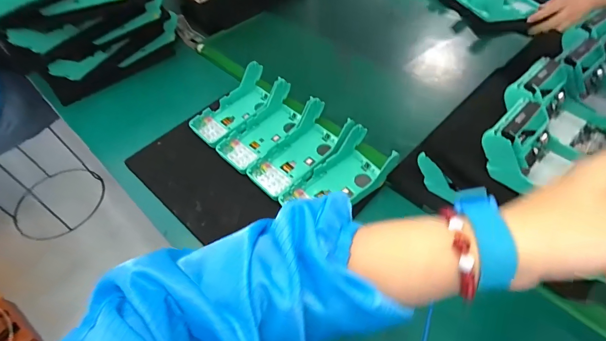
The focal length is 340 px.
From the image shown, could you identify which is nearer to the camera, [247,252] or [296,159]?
[247,252]

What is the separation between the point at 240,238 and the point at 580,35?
1.677ft

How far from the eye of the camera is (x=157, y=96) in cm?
75.8

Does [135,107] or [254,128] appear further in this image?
[135,107]

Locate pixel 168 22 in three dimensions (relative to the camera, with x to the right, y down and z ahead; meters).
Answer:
(-0.290, -0.320, 0.745)

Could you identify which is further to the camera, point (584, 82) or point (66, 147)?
point (66, 147)

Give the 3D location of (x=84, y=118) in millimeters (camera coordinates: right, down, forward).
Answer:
(-399, -95, 629)

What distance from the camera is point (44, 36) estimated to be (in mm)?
623

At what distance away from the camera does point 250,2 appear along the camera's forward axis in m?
0.831

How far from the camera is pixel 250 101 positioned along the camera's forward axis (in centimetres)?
64.1

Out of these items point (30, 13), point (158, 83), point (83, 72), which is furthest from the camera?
point (158, 83)

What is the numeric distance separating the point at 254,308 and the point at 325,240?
0.201ft

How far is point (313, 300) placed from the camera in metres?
0.214

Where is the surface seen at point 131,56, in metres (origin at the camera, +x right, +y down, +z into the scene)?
(-0.358, -0.238, 0.720)

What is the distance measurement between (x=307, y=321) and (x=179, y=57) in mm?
726

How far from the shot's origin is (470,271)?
0.202 m

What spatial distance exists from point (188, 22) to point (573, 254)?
2.727ft

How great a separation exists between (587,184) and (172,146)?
0.549m

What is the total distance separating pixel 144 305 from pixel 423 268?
17.1cm

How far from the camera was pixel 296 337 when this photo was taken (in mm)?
223

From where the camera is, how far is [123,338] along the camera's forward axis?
187mm

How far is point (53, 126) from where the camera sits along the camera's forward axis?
1.230 metres

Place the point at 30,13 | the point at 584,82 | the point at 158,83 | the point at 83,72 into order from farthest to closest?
the point at 158,83 > the point at 83,72 > the point at 30,13 > the point at 584,82
